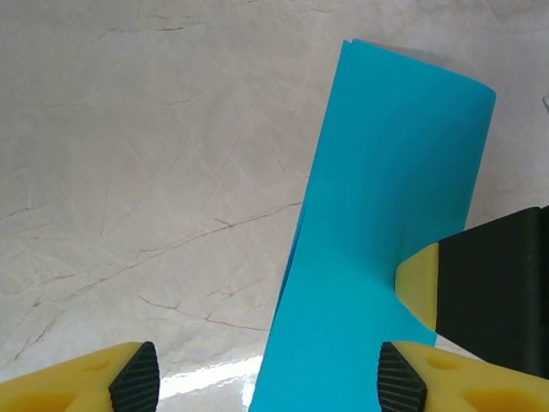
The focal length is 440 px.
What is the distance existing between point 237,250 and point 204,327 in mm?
34

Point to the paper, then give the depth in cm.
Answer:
(382, 254), 22.0 cm

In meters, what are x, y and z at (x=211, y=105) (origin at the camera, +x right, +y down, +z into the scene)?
(-0.025, -0.040, 0.173)

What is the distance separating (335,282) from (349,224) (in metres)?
0.029

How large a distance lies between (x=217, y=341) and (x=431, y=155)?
14.4cm

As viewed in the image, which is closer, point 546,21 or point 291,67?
point 291,67

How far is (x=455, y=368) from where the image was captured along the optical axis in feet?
0.249

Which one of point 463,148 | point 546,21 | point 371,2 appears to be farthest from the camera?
point 546,21

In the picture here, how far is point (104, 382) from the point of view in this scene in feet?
0.232

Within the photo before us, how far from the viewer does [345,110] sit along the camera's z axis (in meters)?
0.205

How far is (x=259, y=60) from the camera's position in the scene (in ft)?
0.597

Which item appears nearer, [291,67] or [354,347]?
[291,67]

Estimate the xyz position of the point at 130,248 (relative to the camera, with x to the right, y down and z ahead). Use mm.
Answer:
(-54, 16, 162)

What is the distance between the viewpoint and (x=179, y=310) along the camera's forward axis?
17.3cm

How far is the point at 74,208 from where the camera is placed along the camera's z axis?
0.495 ft

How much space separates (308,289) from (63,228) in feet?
0.354

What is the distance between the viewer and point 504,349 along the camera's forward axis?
0.152 metres

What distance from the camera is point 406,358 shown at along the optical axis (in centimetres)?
8.0
